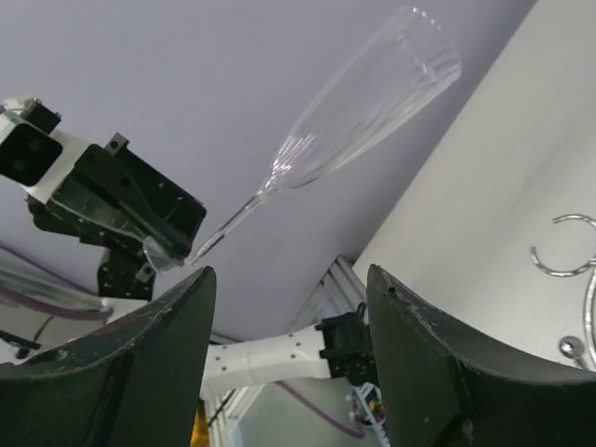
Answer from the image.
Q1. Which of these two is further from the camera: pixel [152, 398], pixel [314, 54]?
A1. pixel [314, 54]

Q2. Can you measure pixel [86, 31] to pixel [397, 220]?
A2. approx. 62.9 centimetres

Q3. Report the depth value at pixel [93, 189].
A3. approx. 30.3 centimetres

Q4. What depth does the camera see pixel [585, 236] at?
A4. approx. 51.4 centimetres

